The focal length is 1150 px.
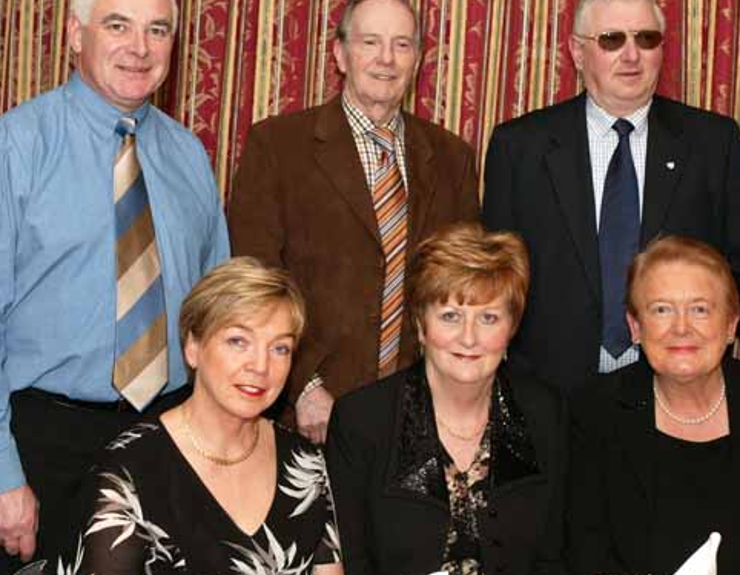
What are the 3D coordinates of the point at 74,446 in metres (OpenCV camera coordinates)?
(-0.66, 0.36, 2.57)

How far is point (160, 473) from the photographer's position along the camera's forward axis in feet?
6.70

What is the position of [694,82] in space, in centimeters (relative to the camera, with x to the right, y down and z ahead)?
(93, -59, 330)

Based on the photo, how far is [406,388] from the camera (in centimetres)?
246

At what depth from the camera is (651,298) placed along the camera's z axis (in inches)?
95.7

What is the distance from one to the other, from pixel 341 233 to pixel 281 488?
0.98m

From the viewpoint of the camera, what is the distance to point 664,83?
130 inches

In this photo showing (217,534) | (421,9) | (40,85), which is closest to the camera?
(217,534)

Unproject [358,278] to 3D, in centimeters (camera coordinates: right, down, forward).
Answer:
(-3, -2, 298)

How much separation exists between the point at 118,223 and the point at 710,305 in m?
1.30

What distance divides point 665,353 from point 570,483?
340 mm

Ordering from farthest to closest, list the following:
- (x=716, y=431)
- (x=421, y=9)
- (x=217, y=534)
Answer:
(x=421, y=9)
(x=716, y=431)
(x=217, y=534)

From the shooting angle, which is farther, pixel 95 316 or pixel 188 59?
pixel 188 59

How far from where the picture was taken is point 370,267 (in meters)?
2.98

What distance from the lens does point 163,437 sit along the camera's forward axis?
2.09m

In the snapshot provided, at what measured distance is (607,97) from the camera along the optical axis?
9.67 ft

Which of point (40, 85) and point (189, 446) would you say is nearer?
point (189, 446)

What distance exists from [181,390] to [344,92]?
0.93 m

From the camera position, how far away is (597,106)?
2.99 meters

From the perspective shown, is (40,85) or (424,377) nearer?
(424,377)

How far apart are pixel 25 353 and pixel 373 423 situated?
796 millimetres

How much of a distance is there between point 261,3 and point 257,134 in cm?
87

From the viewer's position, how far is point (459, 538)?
7.70ft
